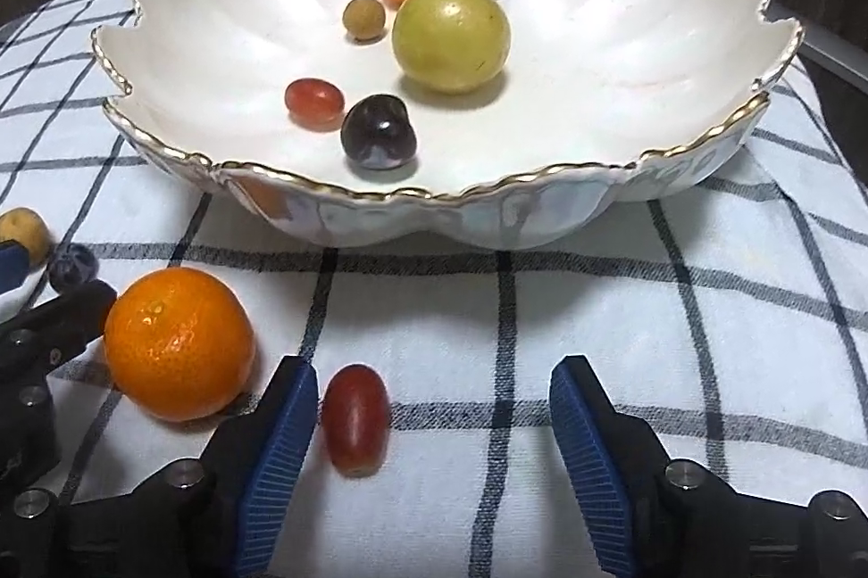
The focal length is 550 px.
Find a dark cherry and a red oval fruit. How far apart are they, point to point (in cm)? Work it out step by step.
Dark cherry: at (378, 138), depth ~ 18.7 cm
Red oval fruit: at (358, 404), depth ~ 13.4 cm
Offset across the image ~ 7.5 cm
Depth offset = 18.7 - 13.4 = 5.3 cm
Distance = sqrt(offset across the image**2 + depth offset**2) = sqrt(7.5**2 + 5.3**2) = 9.2 cm
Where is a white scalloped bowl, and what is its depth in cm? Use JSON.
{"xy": [646, 57], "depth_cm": 23.9}
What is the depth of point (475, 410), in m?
0.146
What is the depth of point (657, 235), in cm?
18.1
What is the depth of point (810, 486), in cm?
11.5
